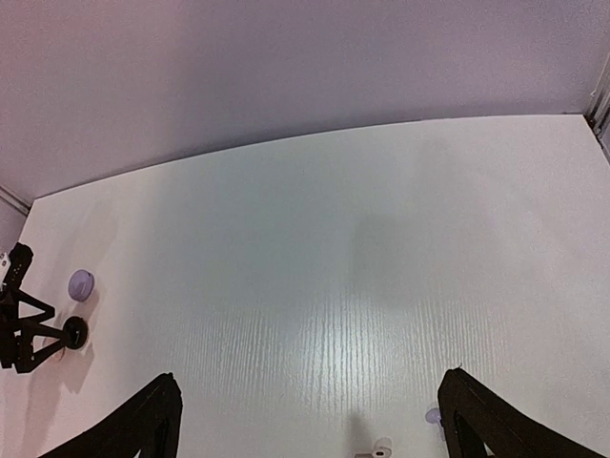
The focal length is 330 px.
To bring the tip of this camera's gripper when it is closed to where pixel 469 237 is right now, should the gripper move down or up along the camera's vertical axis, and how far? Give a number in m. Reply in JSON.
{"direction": "up", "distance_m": 0.043}

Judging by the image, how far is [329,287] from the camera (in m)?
0.324

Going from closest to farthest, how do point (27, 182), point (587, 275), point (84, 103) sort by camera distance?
point (587, 275)
point (84, 103)
point (27, 182)

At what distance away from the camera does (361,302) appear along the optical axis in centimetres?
30.8

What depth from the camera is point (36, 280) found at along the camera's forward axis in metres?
0.461

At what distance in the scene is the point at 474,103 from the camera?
0.374 metres

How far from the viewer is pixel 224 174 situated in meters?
0.437

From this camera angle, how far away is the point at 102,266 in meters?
0.423

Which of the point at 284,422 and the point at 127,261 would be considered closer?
the point at 284,422

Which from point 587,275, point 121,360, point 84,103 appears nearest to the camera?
point 587,275

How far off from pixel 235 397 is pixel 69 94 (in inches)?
17.88

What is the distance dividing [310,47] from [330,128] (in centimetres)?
13.1

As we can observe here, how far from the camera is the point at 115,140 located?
1.456ft

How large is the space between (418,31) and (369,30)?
55mm

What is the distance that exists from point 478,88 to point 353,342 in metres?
0.343

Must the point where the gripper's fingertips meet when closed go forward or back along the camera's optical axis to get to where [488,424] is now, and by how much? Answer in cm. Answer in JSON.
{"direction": "back", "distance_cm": 3.0}

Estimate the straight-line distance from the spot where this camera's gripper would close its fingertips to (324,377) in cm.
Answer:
20.9

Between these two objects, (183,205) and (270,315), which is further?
(183,205)

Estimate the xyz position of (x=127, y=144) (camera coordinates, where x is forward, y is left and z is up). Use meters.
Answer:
(0.455, 0.287, 0.133)

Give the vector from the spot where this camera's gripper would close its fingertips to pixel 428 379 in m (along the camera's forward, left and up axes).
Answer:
(0.163, -0.108, -0.083)

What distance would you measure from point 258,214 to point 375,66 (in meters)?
0.225

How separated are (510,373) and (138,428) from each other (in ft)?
0.974

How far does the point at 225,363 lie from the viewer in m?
0.313

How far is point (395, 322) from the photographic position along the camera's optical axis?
0.952 feet

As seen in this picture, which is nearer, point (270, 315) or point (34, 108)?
point (270, 315)

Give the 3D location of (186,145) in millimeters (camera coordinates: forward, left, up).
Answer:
(464, 184, 126)

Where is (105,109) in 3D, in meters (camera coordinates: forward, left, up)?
(0.385, 0.289, 0.170)
